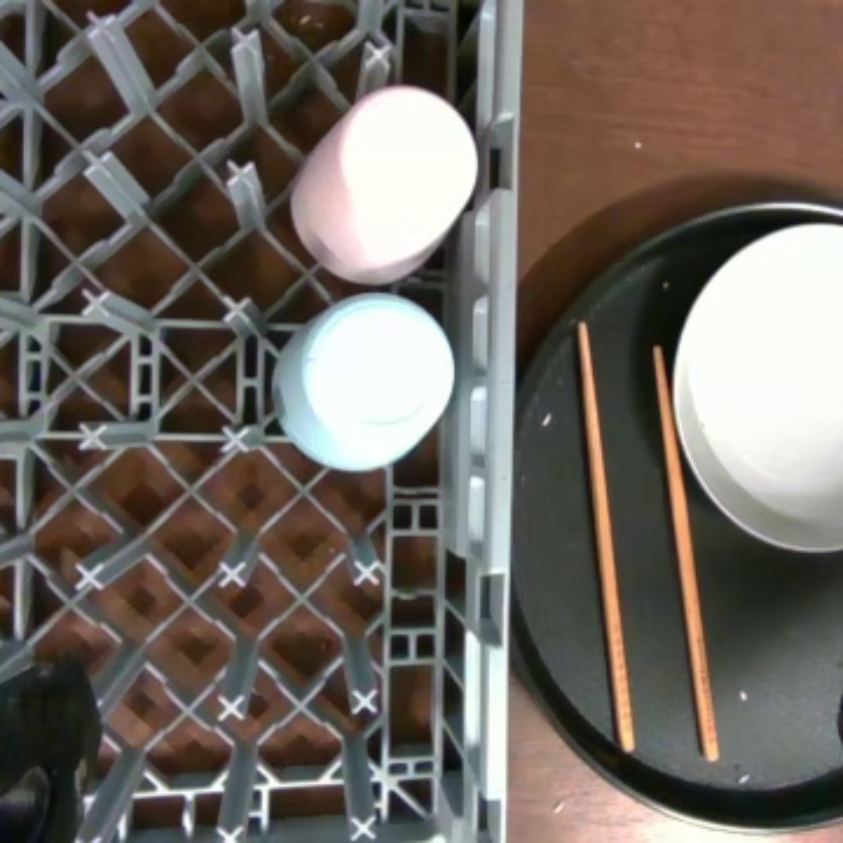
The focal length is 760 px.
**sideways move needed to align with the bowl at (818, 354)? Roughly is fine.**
8 in to the right, roughly.

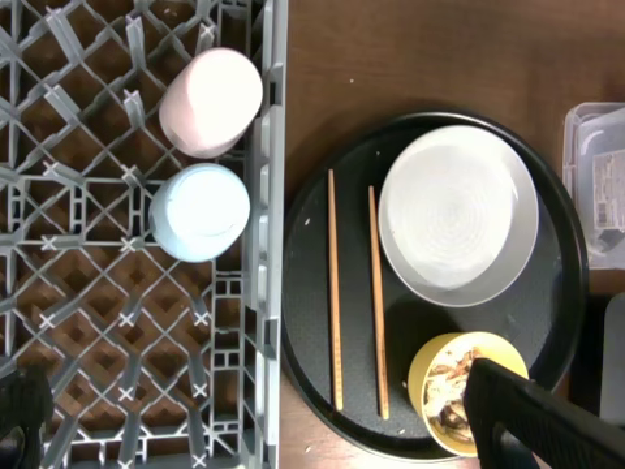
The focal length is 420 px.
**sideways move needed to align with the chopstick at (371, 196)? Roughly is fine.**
4 in to the right, roughly.

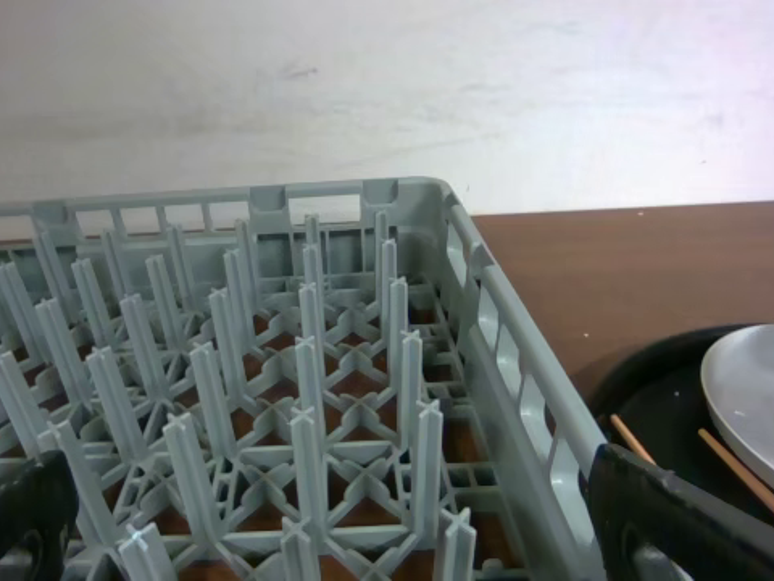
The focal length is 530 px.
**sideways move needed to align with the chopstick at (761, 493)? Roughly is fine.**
9 in to the right, roughly.

